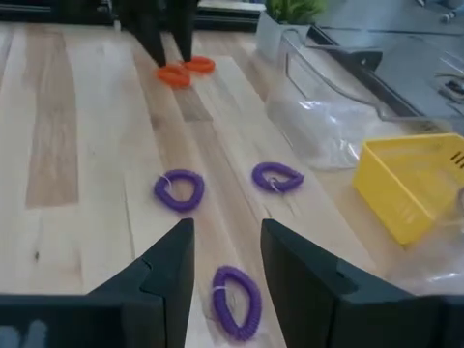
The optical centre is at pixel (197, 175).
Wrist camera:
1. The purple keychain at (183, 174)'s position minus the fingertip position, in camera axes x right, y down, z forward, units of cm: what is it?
(-2.6, -2.0, 21.6)
